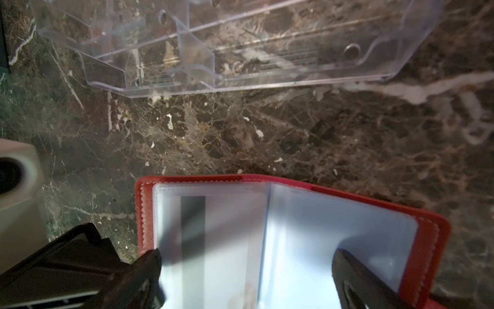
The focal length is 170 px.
- the red card holder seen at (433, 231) horizontal offset from tool tip: 86 mm right
